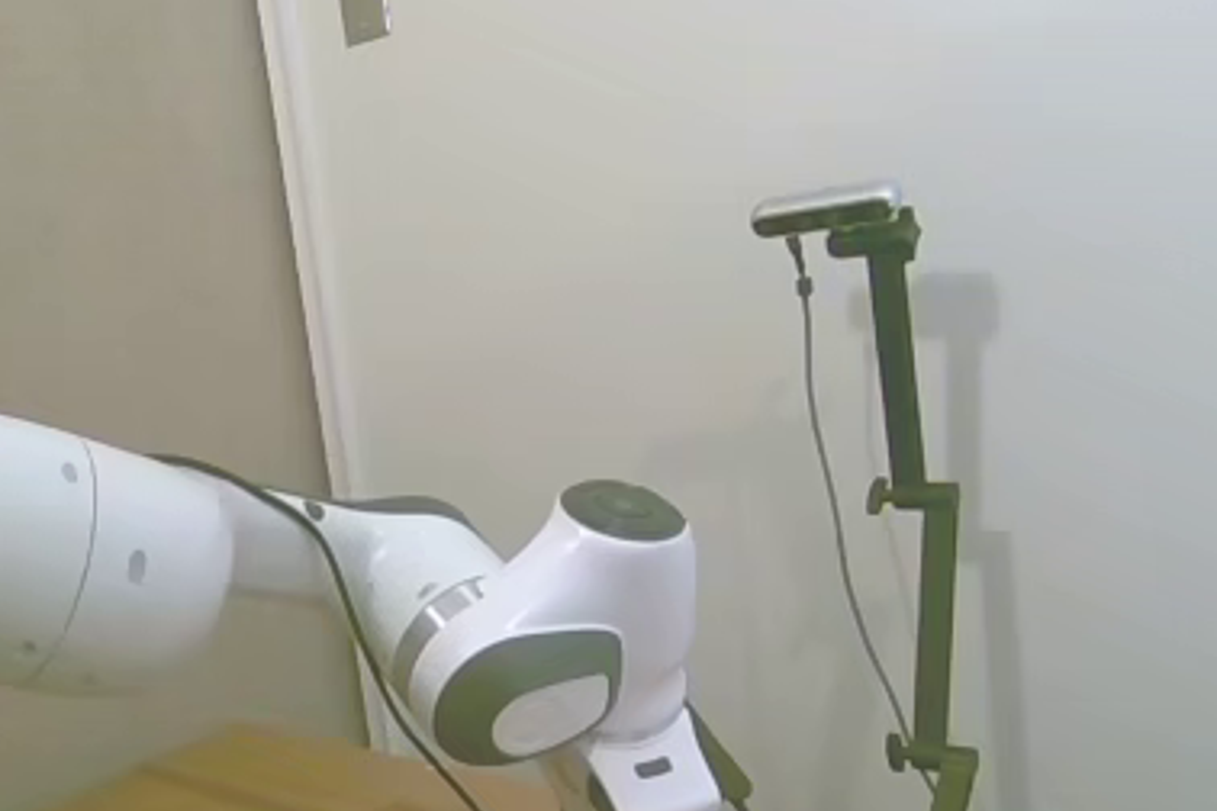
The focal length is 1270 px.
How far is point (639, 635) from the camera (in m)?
0.677
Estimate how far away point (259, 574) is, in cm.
67.0
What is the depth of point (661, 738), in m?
0.729
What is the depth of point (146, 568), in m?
0.498
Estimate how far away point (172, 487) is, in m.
0.525
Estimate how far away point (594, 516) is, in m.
0.659
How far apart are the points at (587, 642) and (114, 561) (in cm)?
26.4
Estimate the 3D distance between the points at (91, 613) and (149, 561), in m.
0.030
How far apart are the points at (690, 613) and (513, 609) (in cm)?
11.0
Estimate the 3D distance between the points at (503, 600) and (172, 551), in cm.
20.5
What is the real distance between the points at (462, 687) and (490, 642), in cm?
2.7
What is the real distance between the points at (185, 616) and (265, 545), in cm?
15.0
